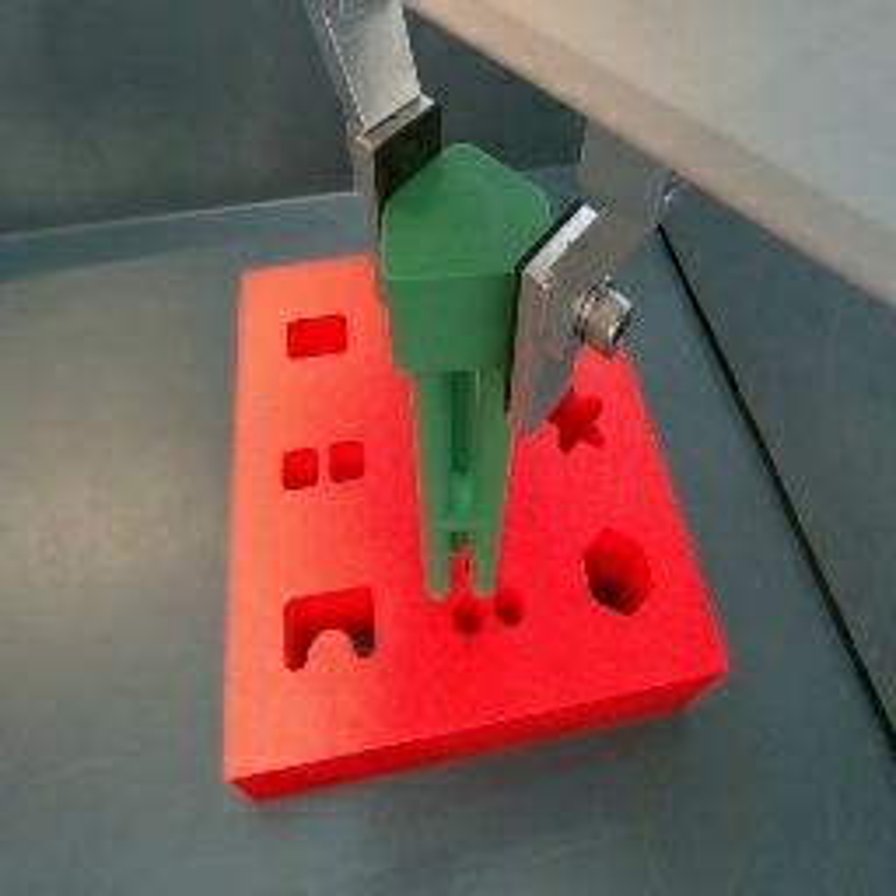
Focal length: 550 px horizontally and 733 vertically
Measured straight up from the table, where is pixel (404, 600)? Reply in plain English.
Its height is 5.0 cm.
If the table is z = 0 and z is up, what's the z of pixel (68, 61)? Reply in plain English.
Its height is 9.2 cm.
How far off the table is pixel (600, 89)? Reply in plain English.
Its height is 25.5 cm.
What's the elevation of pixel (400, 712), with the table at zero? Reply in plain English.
Its height is 5.0 cm.
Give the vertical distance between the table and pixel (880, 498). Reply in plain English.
It's 4.1 cm up.
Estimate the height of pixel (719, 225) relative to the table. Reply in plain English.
It's 3.9 cm up.
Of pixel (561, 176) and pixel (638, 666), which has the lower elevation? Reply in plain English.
Pixel (561, 176) is lower.
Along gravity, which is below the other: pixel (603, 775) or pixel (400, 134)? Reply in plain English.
Pixel (603, 775) is lower.
